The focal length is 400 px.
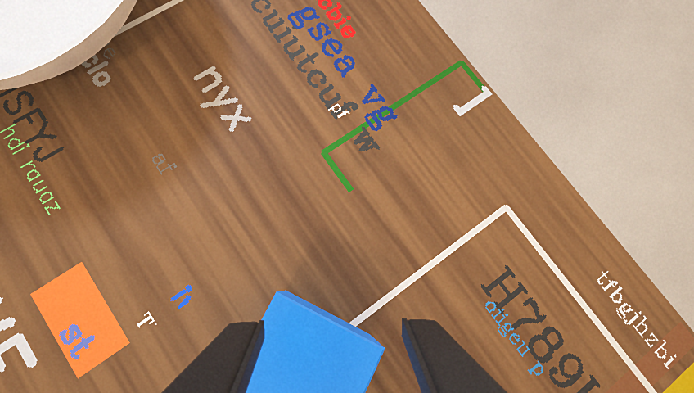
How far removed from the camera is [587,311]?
0.21 meters

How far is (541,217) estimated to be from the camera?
0.712 feet

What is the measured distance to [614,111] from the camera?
0.23 meters

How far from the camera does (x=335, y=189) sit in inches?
8.36

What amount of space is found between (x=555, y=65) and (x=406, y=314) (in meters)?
0.17

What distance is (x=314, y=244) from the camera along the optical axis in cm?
20.5

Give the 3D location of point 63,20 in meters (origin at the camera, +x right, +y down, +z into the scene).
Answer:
(-0.157, -0.097, 0.218)

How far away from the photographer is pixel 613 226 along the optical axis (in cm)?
21.9

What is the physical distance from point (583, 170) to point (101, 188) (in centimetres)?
26.2

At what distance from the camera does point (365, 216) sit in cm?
21.0

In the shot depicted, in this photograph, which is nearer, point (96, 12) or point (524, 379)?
point (524, 379)

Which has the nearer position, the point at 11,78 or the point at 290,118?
the point at 11,78

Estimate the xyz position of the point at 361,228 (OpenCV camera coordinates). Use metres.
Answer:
(0.008, 0.017, 0.209)

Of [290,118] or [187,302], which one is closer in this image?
[187,302]

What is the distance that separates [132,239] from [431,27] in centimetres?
20.6

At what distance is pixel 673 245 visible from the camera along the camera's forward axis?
219 millimetres

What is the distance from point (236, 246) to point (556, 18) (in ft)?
0.77
